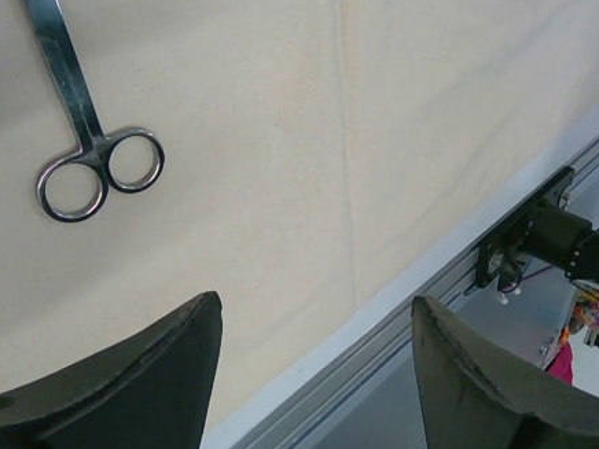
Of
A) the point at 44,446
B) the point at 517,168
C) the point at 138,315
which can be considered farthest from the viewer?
the point at 517,168

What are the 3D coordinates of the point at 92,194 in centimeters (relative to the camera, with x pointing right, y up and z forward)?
(-8.3, 1.2, 22.2)

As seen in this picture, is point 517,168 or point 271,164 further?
point 517,168

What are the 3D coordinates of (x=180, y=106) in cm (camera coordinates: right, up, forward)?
(-5.0, 5.0, 23.4)

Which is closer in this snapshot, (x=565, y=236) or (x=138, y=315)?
(x=138, y=315)

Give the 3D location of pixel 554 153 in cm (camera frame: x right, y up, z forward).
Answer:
(28.0, 7.9, 57.8)

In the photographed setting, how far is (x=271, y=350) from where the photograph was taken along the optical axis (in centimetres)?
35.4

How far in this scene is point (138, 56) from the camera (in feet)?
0.697

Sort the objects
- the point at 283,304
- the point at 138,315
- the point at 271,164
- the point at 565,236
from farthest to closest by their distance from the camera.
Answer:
the point at 565,236 > the point at 283,304 > the point at 271,164 > the point at 138,315

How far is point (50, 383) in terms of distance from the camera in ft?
0.283

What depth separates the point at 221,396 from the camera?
0.338m

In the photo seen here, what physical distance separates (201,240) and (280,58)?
0.317 feet

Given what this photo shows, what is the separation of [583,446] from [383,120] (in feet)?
0.995

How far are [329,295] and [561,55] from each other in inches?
12.51

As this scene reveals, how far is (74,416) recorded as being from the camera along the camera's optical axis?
0.227ft

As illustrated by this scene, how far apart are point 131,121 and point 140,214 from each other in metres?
0.043

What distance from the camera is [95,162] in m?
0.217

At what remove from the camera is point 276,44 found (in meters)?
0.255

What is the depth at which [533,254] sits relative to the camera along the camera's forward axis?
59.2 cm

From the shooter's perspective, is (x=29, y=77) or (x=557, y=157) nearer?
(x=29, y=77)

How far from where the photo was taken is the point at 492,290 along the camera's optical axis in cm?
62.5

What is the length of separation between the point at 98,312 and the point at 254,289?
9.4cm
